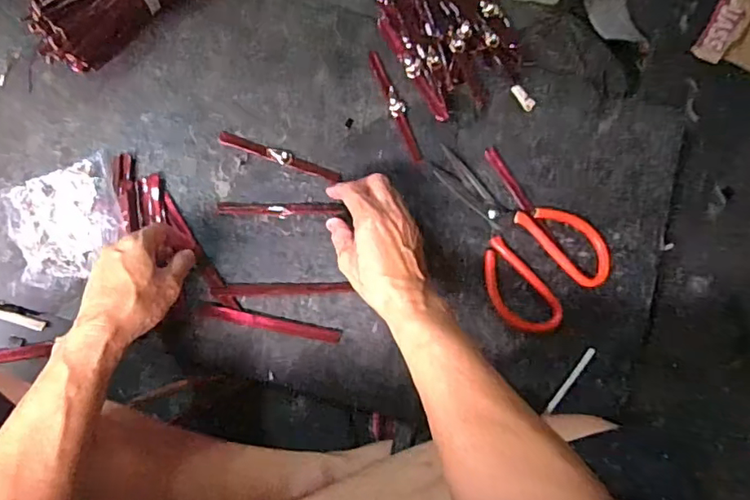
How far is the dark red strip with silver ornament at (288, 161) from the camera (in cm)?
60.7
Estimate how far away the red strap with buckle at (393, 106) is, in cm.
62.5
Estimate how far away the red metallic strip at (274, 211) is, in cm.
59.7
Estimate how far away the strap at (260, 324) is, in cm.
57.4
